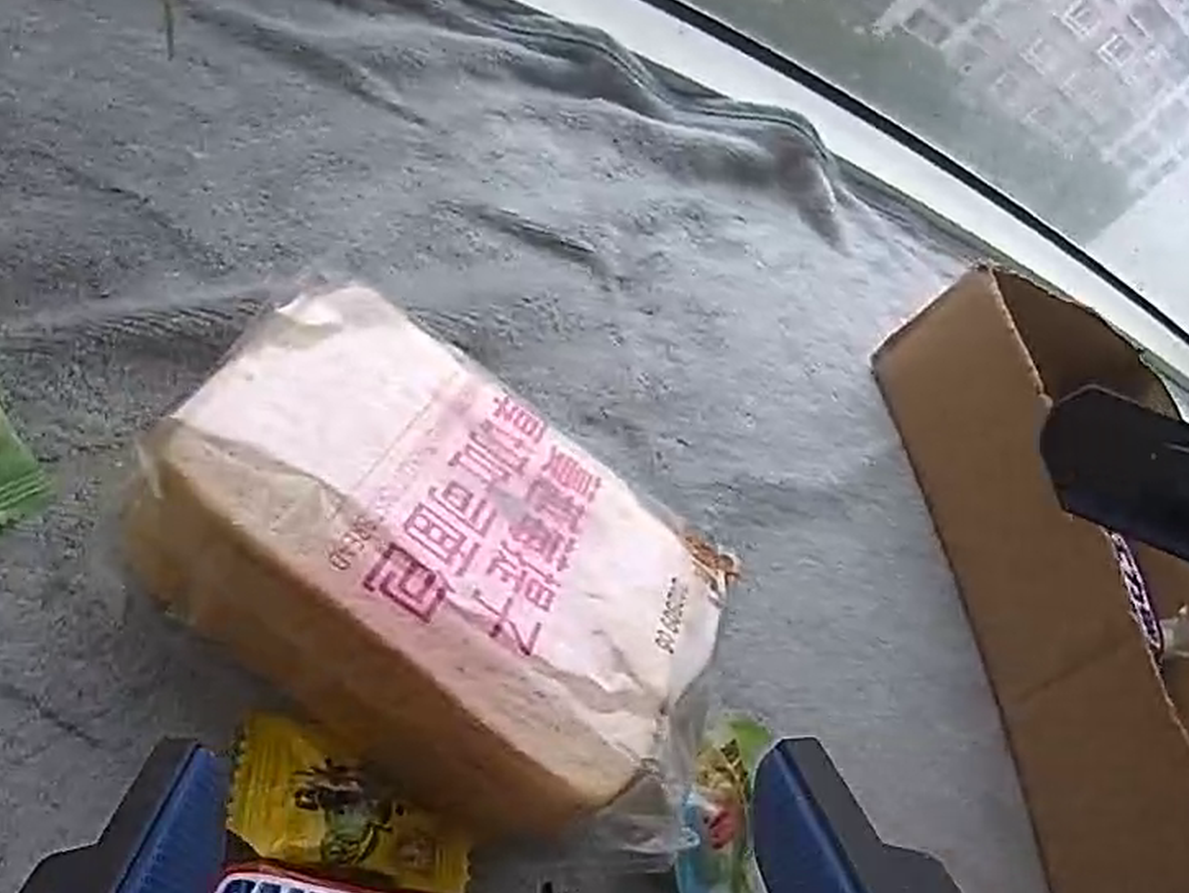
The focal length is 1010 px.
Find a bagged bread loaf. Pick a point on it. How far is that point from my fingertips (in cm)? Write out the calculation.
Where the fingertips would meet: pixel (488, 756), depth: about 13.1 cm
Bagged bread loaf: pixel (348, 509), depth: about 16.2 cm
Forward = object depth - fingertip depth = 16.2 - 13.1 = 3.1 cm
Right of the fingertips: about -2.3 cm
Down from the fingertips: about -3.2 cm
Distance = sqrt(forward^2 + right^2 + down^2) = sqrt(3.1^2 + (-2.3)^2 + (-3.2)^2) = 5.0 cm
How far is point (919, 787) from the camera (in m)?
0.259
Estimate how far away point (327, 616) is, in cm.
15.7
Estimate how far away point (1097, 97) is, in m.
0.462
